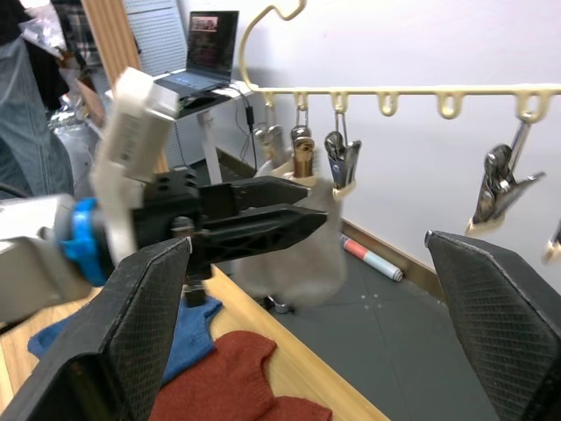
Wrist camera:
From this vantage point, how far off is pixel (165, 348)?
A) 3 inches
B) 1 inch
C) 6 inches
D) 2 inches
A
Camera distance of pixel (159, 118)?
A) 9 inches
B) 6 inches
B
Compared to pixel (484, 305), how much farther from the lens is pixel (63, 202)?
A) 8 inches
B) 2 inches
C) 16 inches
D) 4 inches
D
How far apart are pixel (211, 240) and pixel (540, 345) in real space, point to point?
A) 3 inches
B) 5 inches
B
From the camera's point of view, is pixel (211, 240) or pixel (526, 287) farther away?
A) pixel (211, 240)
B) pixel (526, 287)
A
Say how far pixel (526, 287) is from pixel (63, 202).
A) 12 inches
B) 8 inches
B
